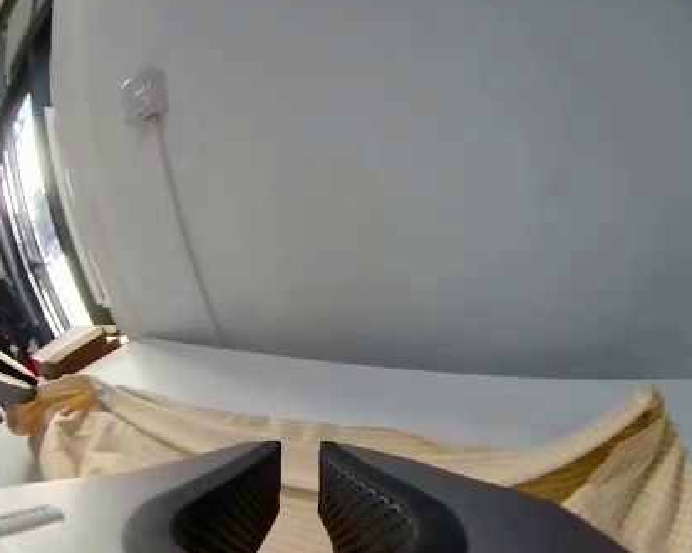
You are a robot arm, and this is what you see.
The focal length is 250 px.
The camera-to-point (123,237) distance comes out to 18.5in.
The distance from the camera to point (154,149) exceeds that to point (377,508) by 13.0in.
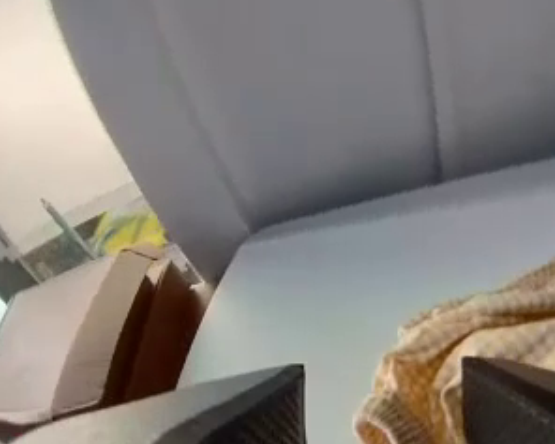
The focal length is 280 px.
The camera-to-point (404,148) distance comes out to 12.3in.
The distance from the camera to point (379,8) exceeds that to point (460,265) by 1.6in.
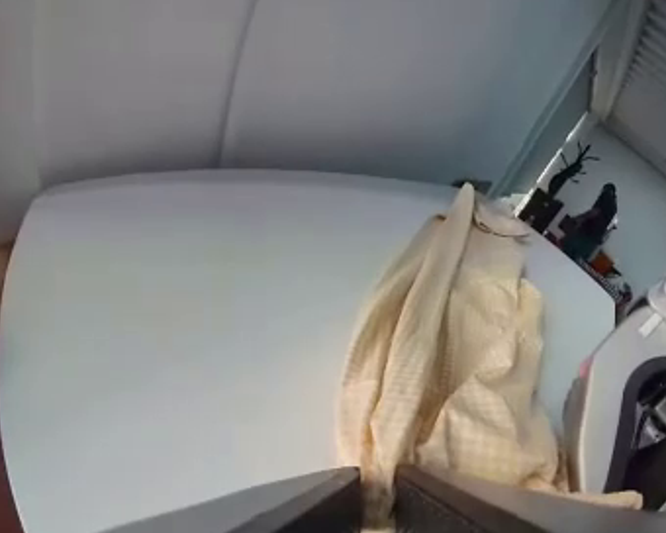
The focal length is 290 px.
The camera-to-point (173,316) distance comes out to 8.4in.
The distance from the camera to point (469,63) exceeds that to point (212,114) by 12.3in.
